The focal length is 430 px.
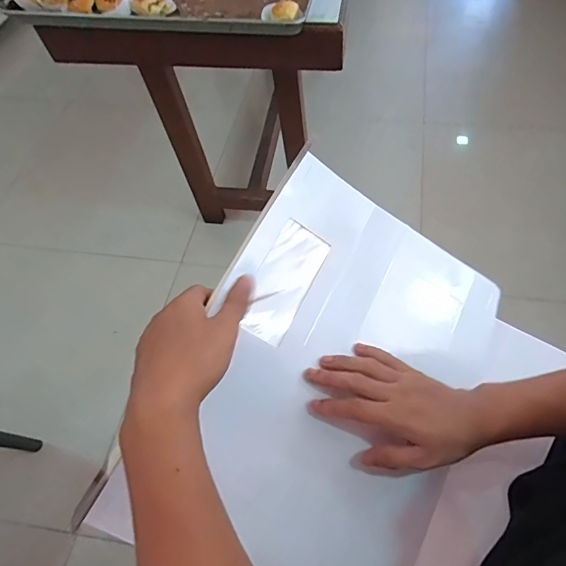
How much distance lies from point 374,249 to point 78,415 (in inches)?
43.45

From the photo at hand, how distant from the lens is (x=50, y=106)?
2.177 metres

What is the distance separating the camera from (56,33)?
925 mm

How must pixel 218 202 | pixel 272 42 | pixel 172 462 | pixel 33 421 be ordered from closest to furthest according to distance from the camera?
pixel 172 462 < pixel 272 42 < pixel 33 421 < pixel 218 202

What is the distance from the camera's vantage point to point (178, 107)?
1.156 m

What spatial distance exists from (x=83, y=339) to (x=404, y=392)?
1214mm

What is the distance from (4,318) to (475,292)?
134.8cm

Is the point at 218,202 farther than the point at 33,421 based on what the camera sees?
Yes

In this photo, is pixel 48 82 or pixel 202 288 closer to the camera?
pixel 202 288

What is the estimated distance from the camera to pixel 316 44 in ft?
2.680

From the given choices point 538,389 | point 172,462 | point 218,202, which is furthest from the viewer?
point 218,202

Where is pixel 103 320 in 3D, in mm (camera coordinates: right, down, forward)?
(-554, 116, 1401)

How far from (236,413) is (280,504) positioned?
0.092m

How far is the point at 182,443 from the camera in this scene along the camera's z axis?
26.2 cm

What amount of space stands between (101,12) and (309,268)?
709 millimetres

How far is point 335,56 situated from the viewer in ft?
2.750

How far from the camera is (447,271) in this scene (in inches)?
19.97

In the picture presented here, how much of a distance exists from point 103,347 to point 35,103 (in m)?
1.460

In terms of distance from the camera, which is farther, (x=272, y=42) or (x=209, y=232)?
(x=209, y=232)

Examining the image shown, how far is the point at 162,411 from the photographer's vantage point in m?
0.269

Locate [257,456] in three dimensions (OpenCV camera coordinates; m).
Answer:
(-0.022, 0.164, 0.412)

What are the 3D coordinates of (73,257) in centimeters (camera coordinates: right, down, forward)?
(-66.9, -8.4, 145.0)

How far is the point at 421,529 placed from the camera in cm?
40.0
